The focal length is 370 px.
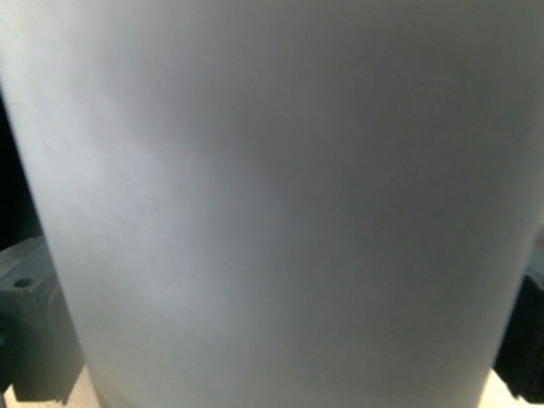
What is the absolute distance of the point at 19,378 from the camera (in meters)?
0.067

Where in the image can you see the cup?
[289,204]

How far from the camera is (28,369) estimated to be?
0.216 feet

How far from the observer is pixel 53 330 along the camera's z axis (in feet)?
0.213

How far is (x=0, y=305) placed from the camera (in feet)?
0.201

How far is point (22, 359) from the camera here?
0.213 ft

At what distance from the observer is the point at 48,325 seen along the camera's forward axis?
0.209 ft

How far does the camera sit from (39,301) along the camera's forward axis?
0.062 metres
